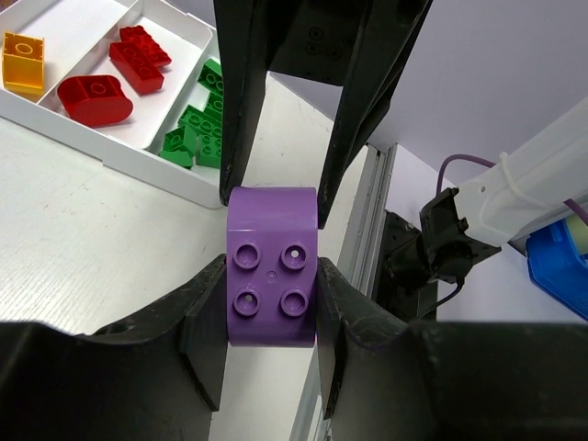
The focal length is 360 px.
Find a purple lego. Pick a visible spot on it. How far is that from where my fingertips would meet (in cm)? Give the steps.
Where the fingertips would meet: at (274, 264), depth ≈ 14.9 cm
Purple lego: at (272, 222), depth ≈ 12.8 cm
Forward = object depth − fingertip depth = 12.8 − 14.9 = -2.1 cm
Right of the fingertips ≈ 0.0 cm
Down from the fingertips ≈ -1.7 cm
Distance = √(forward² + right² + down²) = √((-2.1)² + 0.0² + (-1.7)²) = 2.7 cm
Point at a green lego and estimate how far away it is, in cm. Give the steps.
Location: (209, 156)
Edges: (207, 166), (211, 136)
Apparent size = √((211 − 207)² + (166 − 136)²) = 30 px
Physical size ≈ 3.6 cm
Distance from the camera = focal length × physical size / apparent size = 360 × 3.6 / 30 = 43.2 cm
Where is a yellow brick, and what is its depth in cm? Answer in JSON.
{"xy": [23, 63], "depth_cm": 33.3}
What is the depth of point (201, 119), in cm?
46.0
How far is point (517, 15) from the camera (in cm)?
49.0
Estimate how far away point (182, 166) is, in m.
0.38
